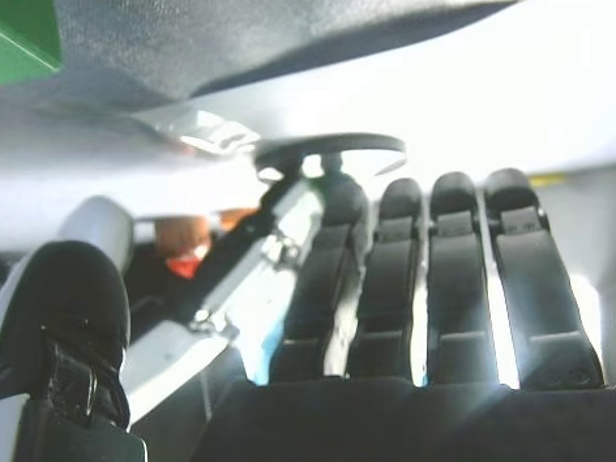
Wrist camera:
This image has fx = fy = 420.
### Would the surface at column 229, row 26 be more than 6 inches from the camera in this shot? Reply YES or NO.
NO

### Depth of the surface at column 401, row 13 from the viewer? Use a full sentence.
The depth of the surface at column 401, row 13 is 4 inches.

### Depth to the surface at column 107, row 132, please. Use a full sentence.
In this image, the depth of the surface at column 107, row 132 is roughly 7 inches.

